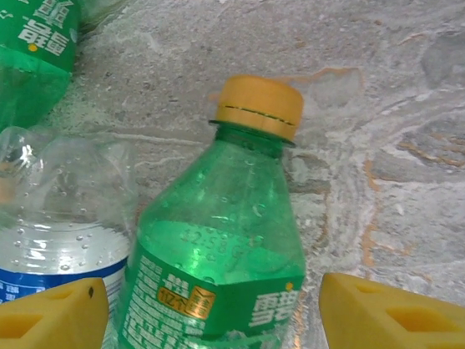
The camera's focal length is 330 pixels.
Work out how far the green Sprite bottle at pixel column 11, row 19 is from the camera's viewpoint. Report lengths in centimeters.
~12cm
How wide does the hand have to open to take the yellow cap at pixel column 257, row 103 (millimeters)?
~17mm
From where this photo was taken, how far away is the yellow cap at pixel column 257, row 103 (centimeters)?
~10cm
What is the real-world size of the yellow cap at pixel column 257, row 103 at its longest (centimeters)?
~3cm
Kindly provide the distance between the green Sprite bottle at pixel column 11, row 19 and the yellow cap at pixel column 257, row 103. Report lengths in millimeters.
~95mm
